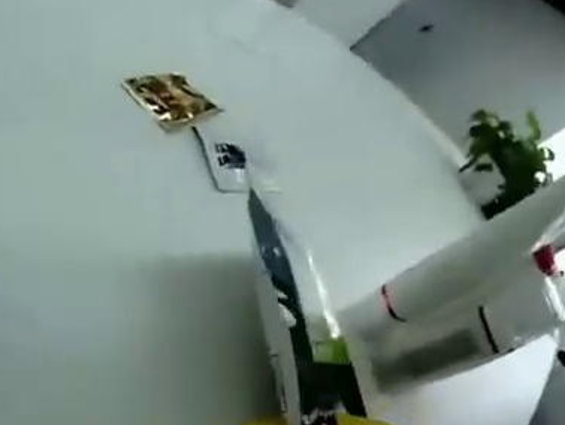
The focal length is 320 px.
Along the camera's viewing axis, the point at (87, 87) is 18.0 cm out.
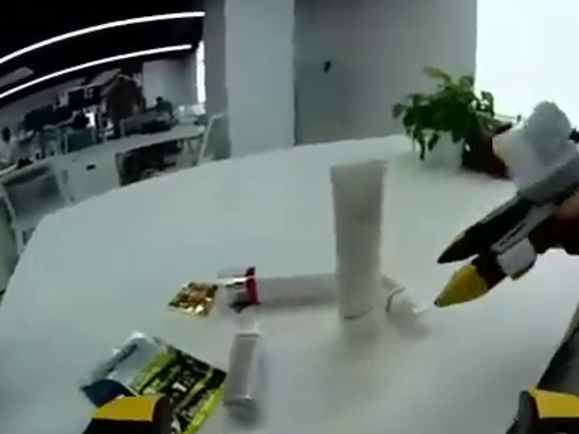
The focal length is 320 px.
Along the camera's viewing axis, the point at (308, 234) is 56.9 cm out.
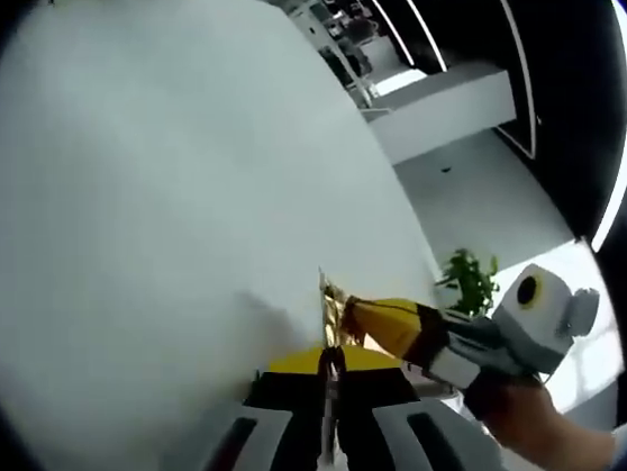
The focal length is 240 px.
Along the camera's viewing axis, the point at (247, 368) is 11.9 cm out.
